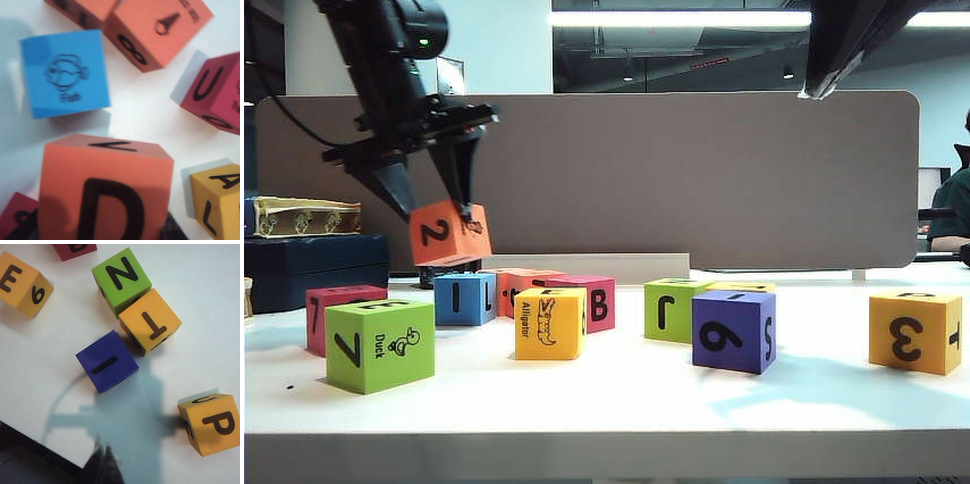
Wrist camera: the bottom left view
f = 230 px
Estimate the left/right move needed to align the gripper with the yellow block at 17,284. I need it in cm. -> 11.6 left
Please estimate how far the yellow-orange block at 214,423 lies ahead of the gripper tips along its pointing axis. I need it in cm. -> 10.7
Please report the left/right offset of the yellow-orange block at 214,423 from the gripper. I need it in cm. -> 9.9 right
